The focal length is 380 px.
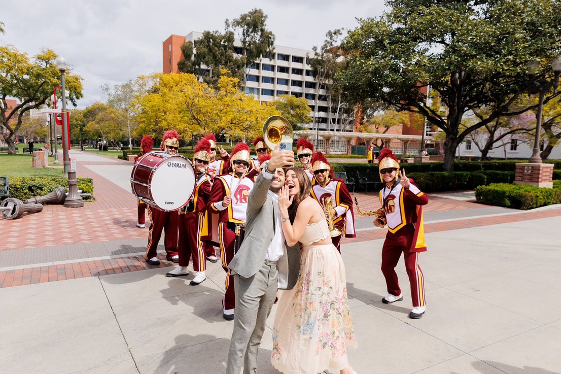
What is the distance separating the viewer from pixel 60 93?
2597 centimetres

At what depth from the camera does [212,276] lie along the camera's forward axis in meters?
5.88

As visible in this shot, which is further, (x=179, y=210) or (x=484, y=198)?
(x=484, y=198)

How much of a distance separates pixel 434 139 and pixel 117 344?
3639 cm

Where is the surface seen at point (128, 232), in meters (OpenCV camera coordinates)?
(-3.50, 1.04, 8.60)

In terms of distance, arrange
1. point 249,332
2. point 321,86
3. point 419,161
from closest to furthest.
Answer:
1. point 249,332
2. point 419,161
3. point 321,86

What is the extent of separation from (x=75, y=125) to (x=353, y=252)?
74.7m

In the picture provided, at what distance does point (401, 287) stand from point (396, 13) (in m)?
13.9

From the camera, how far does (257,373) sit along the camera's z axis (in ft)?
11.1

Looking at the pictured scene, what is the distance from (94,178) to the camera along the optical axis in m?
19.0

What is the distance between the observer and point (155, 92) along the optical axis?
34242 mm

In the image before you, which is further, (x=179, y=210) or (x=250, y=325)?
(x=179, y=210)

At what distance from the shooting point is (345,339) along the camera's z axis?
3224mm

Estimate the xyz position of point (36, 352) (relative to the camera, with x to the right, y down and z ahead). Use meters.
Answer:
(-2.37, 1.60, 3.60)

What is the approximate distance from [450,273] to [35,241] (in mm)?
7863

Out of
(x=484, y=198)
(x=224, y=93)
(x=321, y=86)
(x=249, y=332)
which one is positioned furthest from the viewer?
(x=321, y=86)

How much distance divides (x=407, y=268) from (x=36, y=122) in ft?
269

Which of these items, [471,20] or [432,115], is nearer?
[471,20]

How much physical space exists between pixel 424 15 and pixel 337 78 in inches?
168

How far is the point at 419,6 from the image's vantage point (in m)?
15.5

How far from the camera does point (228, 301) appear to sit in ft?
14.6

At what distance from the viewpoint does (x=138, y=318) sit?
4.38 meters

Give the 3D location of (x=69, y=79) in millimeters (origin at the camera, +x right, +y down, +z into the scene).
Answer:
(-16932, -8599, 29917)
